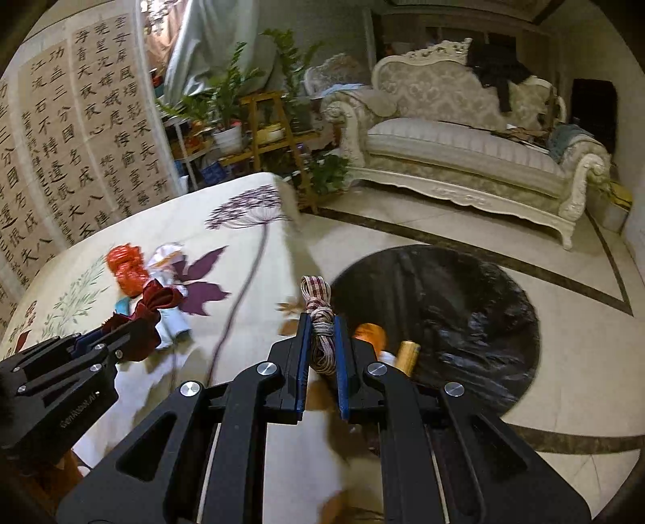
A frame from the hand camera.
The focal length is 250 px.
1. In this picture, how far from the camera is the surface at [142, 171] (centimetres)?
about 82.3 centimeters
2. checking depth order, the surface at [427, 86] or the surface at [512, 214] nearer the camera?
the surface at [512, 214]
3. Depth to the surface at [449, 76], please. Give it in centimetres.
about 132.1 centimeters
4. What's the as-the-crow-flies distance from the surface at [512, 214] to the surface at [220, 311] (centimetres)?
about 156.5 centimeters
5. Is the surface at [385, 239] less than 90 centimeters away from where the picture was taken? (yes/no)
no
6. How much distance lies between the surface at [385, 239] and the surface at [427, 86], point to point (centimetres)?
about 133.5 centimeters
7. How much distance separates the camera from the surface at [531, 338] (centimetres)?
about 20.0 centimeters
